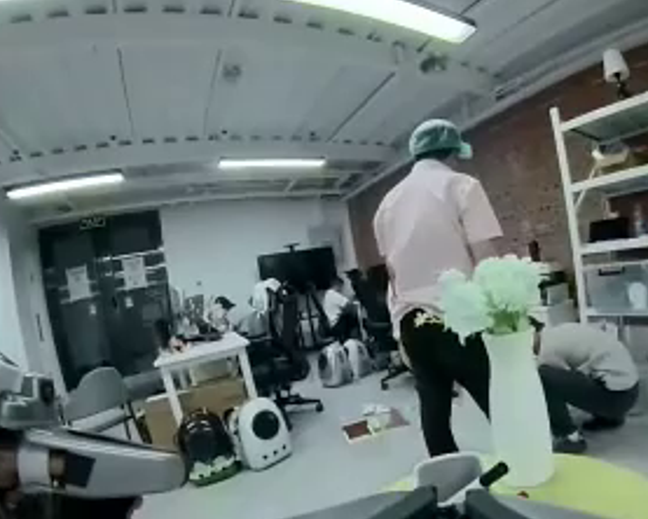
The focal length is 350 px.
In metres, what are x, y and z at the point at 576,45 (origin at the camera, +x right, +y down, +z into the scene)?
(1.934, -1.955, 2.343)

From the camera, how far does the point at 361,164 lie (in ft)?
16.90

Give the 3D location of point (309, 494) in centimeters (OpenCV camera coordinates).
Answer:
(-13.9, 115.0, 158.3)

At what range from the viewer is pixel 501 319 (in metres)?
0.40

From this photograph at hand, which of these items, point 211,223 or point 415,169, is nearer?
point 415,169

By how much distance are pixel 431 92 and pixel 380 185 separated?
1899 mm

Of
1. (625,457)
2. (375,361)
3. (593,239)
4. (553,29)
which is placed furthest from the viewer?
(375,361)

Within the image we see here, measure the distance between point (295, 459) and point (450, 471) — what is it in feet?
6.32

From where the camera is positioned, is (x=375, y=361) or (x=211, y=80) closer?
(x=211, y=80)

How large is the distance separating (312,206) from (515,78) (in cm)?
334.6

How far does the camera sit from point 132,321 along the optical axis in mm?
5008

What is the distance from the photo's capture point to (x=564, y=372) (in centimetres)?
121.7

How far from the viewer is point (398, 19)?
1908 millimetres

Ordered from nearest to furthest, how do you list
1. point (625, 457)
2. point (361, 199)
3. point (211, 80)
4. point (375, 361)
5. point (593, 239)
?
point (625, 457)
point (593, 239)
point (211, 80)
point (375, 361)
point (361, 199)

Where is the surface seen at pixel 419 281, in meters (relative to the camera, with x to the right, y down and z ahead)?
(0.307, 0.068, 1.131)

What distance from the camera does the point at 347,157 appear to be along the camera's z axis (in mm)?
4650

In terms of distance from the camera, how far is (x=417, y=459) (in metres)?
1.64

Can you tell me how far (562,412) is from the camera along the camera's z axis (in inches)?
48.64

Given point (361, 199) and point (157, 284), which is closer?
point (157, 284)

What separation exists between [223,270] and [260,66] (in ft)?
9.37

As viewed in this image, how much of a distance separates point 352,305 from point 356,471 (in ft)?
11.12

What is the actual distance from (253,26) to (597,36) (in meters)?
2.62

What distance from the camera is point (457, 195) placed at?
106.5 centimetres
